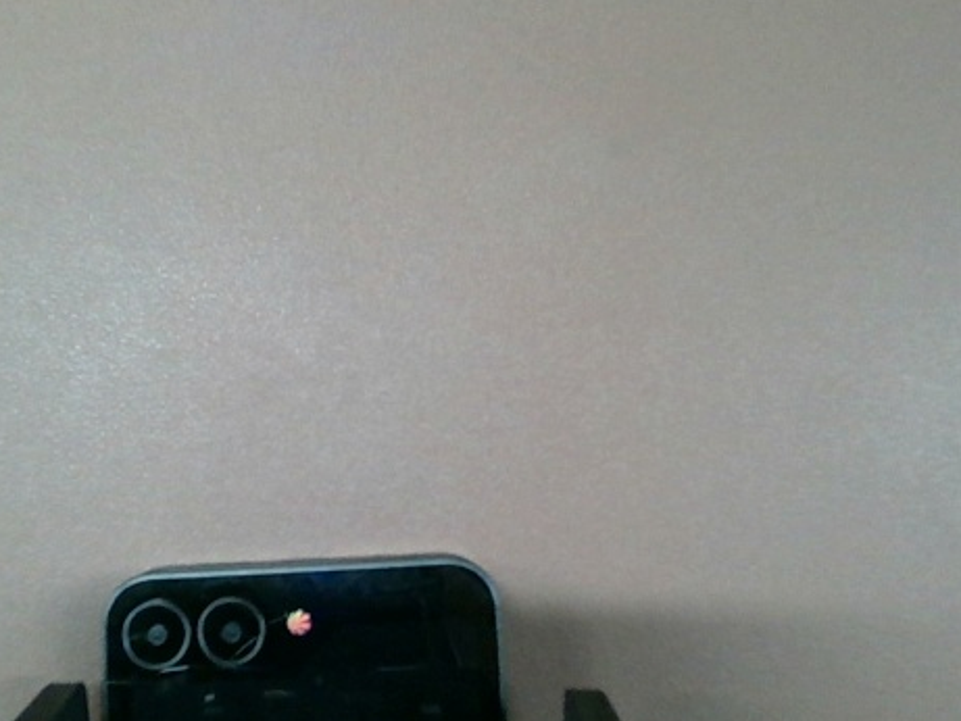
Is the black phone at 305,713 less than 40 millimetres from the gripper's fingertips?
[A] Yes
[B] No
A
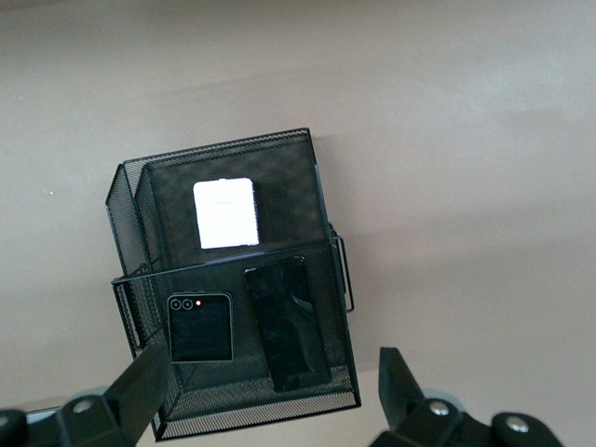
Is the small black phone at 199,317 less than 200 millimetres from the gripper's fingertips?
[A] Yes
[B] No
B
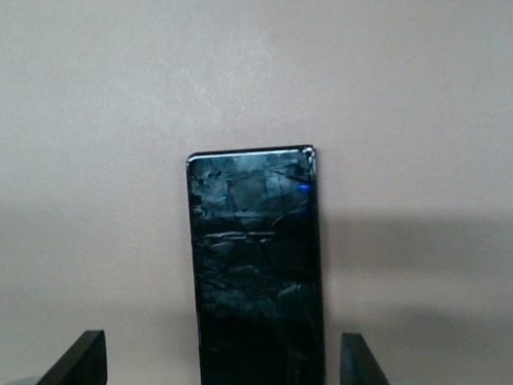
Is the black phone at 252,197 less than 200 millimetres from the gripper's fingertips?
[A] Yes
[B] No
A
